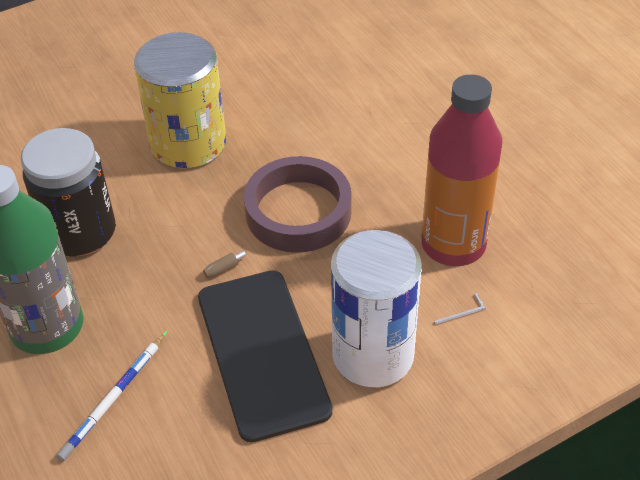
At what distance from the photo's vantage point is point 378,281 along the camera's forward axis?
0.753 meters

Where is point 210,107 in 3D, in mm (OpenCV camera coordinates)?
(-100, -120, 958)

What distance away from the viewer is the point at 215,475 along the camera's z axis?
2.593 feet

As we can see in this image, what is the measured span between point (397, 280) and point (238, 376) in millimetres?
167

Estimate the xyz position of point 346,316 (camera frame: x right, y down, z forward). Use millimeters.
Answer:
(20, 56, 776)

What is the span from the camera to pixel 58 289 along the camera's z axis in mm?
825

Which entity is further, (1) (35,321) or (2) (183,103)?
(2) (183,103)

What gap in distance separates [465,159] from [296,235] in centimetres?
17.3

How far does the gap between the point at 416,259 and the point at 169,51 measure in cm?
32.8

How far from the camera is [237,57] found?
1.109m

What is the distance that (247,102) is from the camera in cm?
106.3

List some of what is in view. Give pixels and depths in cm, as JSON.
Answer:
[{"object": "can", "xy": [374, 307], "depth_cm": 75.4}, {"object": "plug", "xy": [223, 264], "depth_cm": 91.0}]

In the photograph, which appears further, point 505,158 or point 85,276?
point 505,158

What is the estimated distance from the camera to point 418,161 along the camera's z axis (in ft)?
3.291

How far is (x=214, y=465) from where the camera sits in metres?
0.796

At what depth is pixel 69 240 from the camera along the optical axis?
91.0cm

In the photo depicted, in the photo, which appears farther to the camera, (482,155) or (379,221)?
(379,221)

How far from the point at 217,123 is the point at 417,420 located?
34.3 cm
